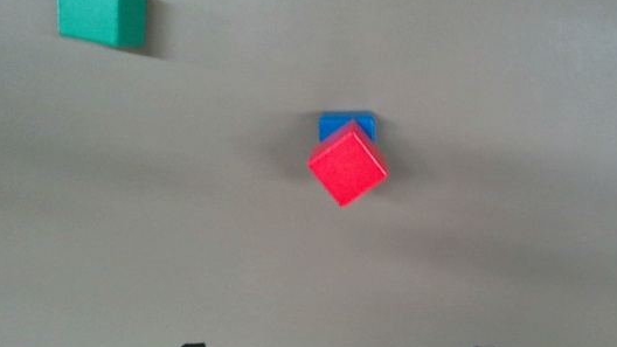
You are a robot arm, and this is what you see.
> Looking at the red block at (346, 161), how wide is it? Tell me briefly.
The width of the red block at (346, 161) is 53 millimetres.
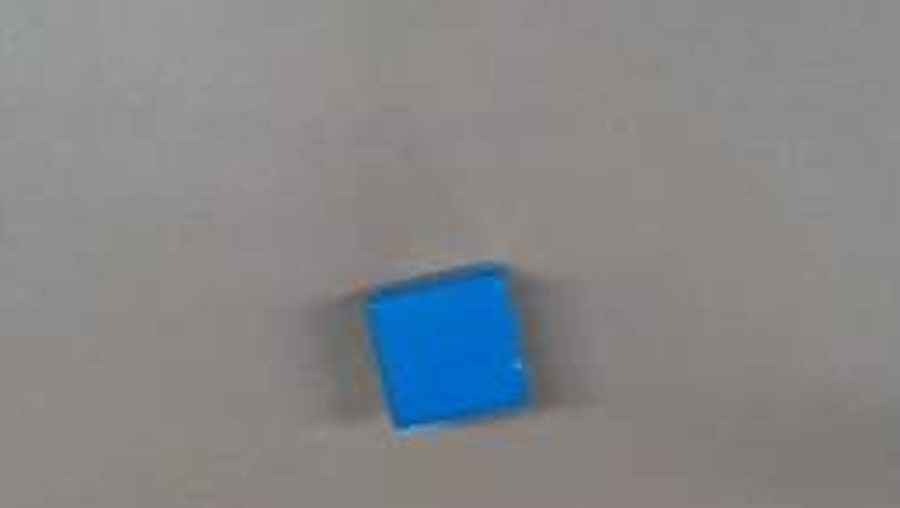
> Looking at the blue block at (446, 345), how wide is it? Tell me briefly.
The width of the blue block at (446, 345) is 50 millimetres.
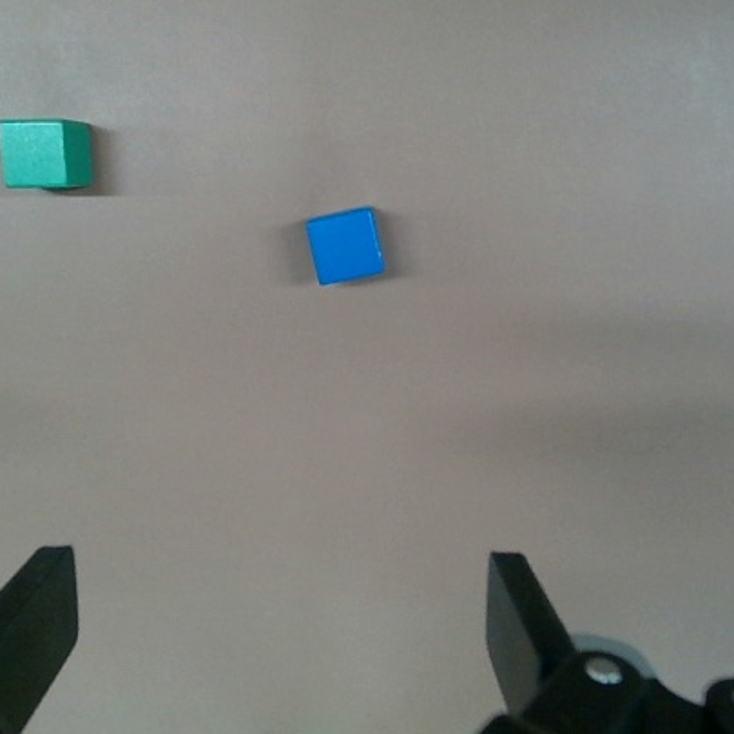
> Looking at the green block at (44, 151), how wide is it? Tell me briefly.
The width of the green block at (44, 151) is 63 millimetres.
